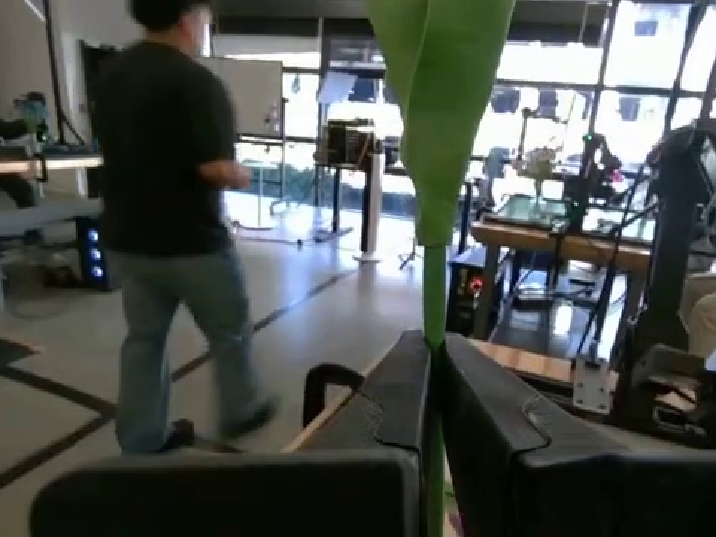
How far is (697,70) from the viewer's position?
325.5 cm

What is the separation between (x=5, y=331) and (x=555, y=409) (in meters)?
3.417

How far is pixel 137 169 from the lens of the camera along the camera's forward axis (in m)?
1.368

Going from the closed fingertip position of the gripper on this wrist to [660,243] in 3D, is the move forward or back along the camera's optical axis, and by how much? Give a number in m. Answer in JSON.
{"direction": "forward", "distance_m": 0.502}

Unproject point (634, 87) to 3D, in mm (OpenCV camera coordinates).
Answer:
(2156, -1414, 3618)

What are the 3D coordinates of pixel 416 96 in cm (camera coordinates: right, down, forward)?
(1.1, -3.2, 8.9)

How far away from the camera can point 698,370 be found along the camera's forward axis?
1.148 ft

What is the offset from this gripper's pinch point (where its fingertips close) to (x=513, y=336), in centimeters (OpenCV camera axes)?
(82.9, 34.8, 245.6)

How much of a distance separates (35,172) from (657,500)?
11.894ft

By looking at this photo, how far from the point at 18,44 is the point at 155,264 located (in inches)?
130.77

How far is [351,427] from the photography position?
0.213 ft

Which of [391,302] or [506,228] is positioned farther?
[391,302]

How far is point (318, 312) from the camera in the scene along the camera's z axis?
3425 millimetres

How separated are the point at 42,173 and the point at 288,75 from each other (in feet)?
7.918

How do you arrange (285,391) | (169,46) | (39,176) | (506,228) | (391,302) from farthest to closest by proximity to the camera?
(391,302)
(39,176)
(285,391)
(506,228)
(169,46)

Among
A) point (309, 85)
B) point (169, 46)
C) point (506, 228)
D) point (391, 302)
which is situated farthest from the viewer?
point (309, 85)

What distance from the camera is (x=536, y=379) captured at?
0.774 m

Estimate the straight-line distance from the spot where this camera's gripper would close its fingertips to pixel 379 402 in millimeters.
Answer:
38

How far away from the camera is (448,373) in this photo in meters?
0.089

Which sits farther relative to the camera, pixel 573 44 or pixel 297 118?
pixel 297 118

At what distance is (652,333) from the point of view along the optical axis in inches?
24.27

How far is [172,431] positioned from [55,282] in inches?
88.44

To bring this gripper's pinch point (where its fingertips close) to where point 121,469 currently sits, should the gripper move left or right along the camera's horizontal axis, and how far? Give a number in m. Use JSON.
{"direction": "left", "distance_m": 0.035}

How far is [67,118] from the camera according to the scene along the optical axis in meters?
3.617

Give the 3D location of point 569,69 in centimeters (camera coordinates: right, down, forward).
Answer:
(173.5, -163.6, 385.8)

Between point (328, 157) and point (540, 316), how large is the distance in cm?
249.1
